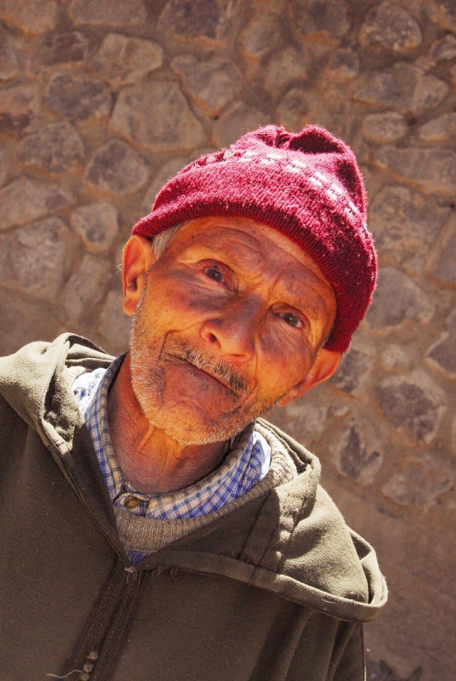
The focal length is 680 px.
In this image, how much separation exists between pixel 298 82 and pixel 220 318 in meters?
2.15

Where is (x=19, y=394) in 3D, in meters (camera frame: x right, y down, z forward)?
(-0.47, 0.12, 1.55)

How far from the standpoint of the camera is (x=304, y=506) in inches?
64.7

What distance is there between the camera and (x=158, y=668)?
1.44 metres

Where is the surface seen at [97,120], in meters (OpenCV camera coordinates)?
(-0.64, -1.08, 3.35)

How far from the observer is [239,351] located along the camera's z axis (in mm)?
1477

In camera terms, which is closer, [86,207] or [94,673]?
[94,673]

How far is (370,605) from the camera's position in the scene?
1.58 m

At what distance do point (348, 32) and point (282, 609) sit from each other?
2.67 meters

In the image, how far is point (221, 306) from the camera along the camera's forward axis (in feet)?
5.00

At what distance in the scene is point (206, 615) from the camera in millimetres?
1486

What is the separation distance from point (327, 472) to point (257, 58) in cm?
200

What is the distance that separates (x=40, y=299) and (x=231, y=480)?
6.49 feet

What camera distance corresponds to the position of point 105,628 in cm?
141

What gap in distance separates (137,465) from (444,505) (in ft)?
6.00

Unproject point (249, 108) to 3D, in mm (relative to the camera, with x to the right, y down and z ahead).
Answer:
(102, -1122, 3305)

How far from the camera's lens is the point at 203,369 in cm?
149

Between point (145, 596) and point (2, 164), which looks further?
point (2, 164)

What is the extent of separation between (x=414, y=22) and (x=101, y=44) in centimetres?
148

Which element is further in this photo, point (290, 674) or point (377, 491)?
point (377, 491)

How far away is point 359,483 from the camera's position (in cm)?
313
